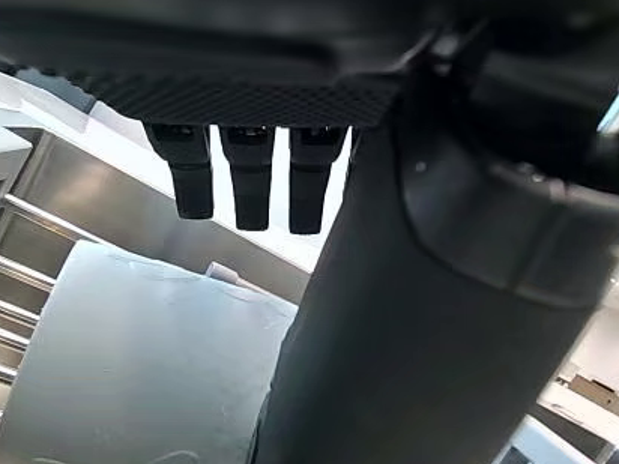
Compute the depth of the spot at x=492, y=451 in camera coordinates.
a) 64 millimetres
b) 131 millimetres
a)
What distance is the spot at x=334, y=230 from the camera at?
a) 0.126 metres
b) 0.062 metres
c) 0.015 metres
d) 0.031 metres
b)
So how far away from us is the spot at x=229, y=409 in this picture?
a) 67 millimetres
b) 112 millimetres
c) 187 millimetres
b)
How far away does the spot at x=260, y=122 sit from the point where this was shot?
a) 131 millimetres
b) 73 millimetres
b)
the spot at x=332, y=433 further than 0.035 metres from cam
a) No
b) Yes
b)
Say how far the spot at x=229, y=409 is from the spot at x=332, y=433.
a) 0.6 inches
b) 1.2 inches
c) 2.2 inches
c)
